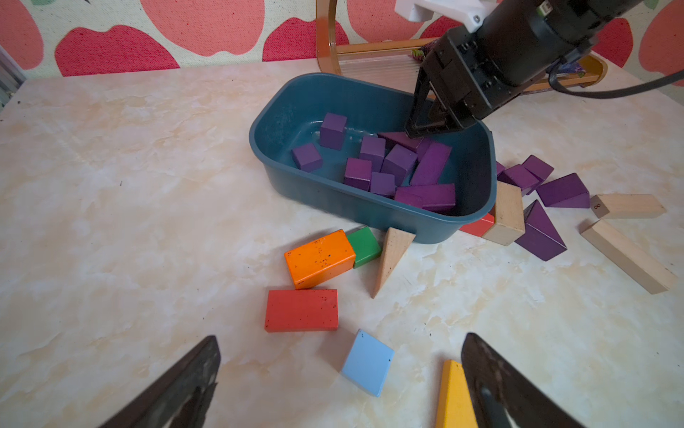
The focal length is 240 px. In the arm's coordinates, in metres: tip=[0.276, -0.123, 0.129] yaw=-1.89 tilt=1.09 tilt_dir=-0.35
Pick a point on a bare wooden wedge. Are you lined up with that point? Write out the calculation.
Bare wooden wedge: pixel (390, 255)
Going straight down, the gripper lands at: (329, 368)
Offset right in the image ~ 0.053 m
Offset up in the image ~ 0.079 m
Image right, in the arm's axes = (cos(yaw), sin(yaw)) = (cos(-1.89), sin(-1.89)) = (-0.314, -0.949)
Image up, in the arm's axes = (-sin(yaw), cos(yaw)) = (0.949, -0.314)
Move = offset right * image right + offset up * image up = 0.053 * (-0.314, -0.949) + 0.079 * (0.949, -0.314) = (0.058, -0.075) m
New position = tip + move = (0.276, -0.123) + (0.058, -0.075) = (0.334, -0.198) m
Distance to move = sqrt(0.058**2 + (-0.075)**2) = 0.095 m
Lined up (within 0.02 m)? 0.095 >= 0.02, so no
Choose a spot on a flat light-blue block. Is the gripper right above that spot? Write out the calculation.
Flat light-blue block: pixel (368, 362)
Going straight down, the gripper lands at: (329, 368)
Offset right in the image ~ 0.027 m
Offset up in the image ~ 0.001 m
Image right, in the arm's axes = (cos(yaw), sin(yaw)) = (cos(-1.89), sin(-1.89)) = (-0.314, -0.949)
Image up, in the arm's axes = (-sin(yaw), cos(yaw)) = (0.949, -0.314)
Move = offset right * image right + offset up * image up = 0.027 * (-0.314, -0.949) + 0.001 * (0.949, -0.314) = (-0.008, -0.026) m
New position = tip + move = (0.276, -0.123) + (-0.008, -0.026) = (0.268, -0.149) m
Distance to move = sqrt((-0.008)**2 + (-0.026)**2) = 0.027 m
Lined up (within 0.02 m)? 0.027 >= 0.02, so no
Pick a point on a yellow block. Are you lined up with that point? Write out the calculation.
Yellow block: pixel (453, 397)
Going straight down, the gripper lands at: (329, 368)
Offset right in the image ~ 0.090 m
Offset up in the image ~ -0.018 m
Image right, in the arm's axes = (cos(yaw), sin(yaw)) = (cos(-1.89), sin(-1.89)) = (-0.314, -0.949)
Image up, in the arm's axes = (-sin(yaw), cos(yaw)) = (0.949, -0.314)
Move = offset right * image right + offset up * image up = 0.090 * (-0.314, -0.949) + (-0.018) * (0.949, -0.314) = (-0.045, -0.080) m
New position = tip + move = (0.276, -0.123) + (-0.045, -0.080) = (0.231, -0.203) m
Distance to move = sqrt((-0.045)**2 + (-0.080)**2) = 0.092 m
Lined up (within 0.02 m)? 0.092 >= 0.02, so no
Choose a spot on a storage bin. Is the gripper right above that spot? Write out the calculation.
Storage bin: pixel (352, 209)
Going straight down, the gripper lands at: (329, 368)
Offset right in the image ~ 0.020 m
Offset up in the image ~ 0.124 m
Image right, in the arm's axes = (cos(yaw), sin(yaw)) = (cos(-1.89), sin(-1.89)) = (-0.314, -0.949)
Image up, in the arm's axes = (-sin(yaw), cos(yaw)) = (0.949, -0.314)
Move = offset right * image right + offset up * image up = 0.020 * (-0.314, -0.949) + 0.124 * (0.949, -0.314) = (0.111, -0.058) m
New position = tip + move = (0.276, -0.123) + (0.111, -0.058) = (0.387, -0.181) m
Distance to move = sqrt(0.111**2 + (-0.058)**2) = 0.125 m
Lined up (within 0.02 m)? 0.125 >= 0.02, so no
